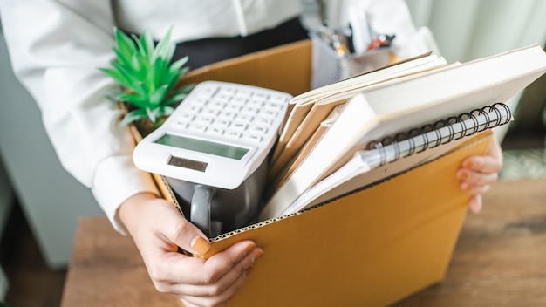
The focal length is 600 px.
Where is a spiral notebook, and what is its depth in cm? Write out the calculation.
Position in the image: (401, 153)
Edges: (281, 214), (508, 106)
Apparent size = sqrt((508 - 281)^2 + (214 - 106)^2) = 251 px
True size: about 18.5 cm
Depth = focal length * true size / apparent size = 600 * 18.5 / 251 = 44.2 cm
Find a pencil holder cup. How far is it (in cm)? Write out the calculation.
Position in the image: (342, 63)
Edges: (311, 64), (389, 60)
Apparent size = sqrt((389 - 311)^2 + (64 - 60)^2) = 78 px
True size: about 8.4 cm
Depth = focal length * true size / apparent size = 600 * 8.4 / 78 = 64.6 cm
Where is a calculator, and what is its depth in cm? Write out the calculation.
Position in the image: (215, 135)
Edges: (137, 167), (290, 97)
Apparent size = sqrt((290 - 137)^2 + (167 - 97)^2) = 168 px
True size: about 14.7 cm
Depth = focal length * true size / apparent size = 600 * 14.7 / 168 = 52.5 cm
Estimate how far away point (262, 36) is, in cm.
74.1
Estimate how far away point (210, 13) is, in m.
0.682
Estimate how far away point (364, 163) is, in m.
0.419
